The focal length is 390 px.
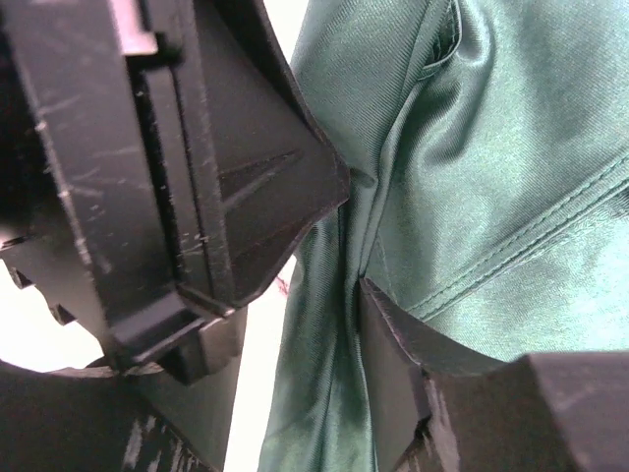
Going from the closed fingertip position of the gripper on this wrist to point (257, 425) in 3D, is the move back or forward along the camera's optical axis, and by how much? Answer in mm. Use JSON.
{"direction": "forward", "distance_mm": 35}

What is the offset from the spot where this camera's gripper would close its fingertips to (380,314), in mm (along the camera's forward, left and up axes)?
(-44, -23, -1)

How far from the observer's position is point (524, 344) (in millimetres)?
137

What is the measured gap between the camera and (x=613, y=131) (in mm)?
118

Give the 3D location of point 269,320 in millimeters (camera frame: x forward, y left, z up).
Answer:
(173, 21, -37)

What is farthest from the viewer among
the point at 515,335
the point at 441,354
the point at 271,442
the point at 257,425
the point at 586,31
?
the point at 257,425

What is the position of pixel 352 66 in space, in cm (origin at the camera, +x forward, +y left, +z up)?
(12.1, -1.1, 5.4)

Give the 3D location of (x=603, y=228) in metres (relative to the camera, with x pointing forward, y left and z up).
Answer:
(0.125, -0.094, 0.003)

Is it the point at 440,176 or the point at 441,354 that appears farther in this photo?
the point at 440,176

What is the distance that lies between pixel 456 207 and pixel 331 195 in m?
0.05

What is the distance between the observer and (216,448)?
102mm

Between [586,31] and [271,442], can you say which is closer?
[586,31]

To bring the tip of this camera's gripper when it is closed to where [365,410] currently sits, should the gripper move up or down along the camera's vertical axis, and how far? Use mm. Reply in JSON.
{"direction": "down", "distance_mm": 50}

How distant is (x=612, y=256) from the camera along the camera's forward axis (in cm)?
12.5

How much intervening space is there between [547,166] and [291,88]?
89mm

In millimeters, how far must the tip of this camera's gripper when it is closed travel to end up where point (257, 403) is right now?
71

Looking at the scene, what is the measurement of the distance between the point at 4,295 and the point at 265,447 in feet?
0.64

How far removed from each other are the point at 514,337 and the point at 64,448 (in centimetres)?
13.7

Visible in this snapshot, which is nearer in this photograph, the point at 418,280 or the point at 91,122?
the point at 91,122

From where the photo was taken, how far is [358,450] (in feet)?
0.53

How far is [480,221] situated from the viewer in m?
0.14

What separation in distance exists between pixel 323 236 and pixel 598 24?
108 mm

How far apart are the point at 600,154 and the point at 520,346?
0.07 metres

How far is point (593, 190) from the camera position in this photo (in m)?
0.12

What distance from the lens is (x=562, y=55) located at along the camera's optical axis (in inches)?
4.70

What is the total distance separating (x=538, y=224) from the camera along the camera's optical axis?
0.13 m

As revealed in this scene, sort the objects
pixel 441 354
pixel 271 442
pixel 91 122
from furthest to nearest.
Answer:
1. pixel 271 442
2. pixel 441 354
3. pixel 91 122
